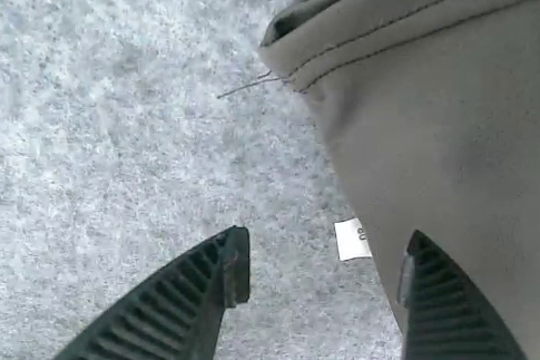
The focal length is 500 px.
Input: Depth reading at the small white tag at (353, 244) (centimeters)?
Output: about 17.5cm
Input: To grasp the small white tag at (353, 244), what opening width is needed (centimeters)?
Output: about 1.0cm
